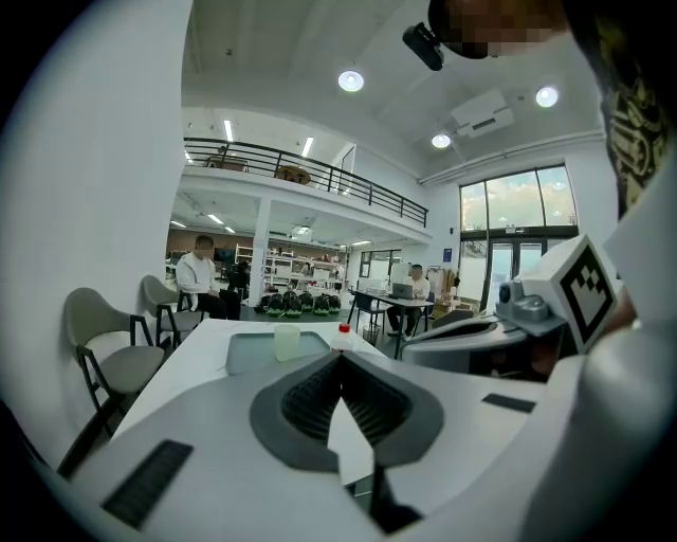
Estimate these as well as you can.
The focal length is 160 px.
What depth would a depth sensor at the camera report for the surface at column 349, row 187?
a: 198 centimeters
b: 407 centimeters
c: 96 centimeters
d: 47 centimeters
b: 407 centimeters
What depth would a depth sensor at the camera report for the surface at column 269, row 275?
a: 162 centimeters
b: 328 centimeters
b: 328 centimeters
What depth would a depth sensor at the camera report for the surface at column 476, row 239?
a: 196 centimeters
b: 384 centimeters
b: 384 centimeters
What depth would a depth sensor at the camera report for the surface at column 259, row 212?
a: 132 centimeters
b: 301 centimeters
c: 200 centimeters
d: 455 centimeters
b: 301 centimeters
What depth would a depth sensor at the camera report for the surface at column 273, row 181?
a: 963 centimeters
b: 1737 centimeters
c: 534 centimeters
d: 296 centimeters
d: 296 centimeters
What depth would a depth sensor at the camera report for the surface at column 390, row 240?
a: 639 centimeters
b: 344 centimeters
a: 639 centimeters
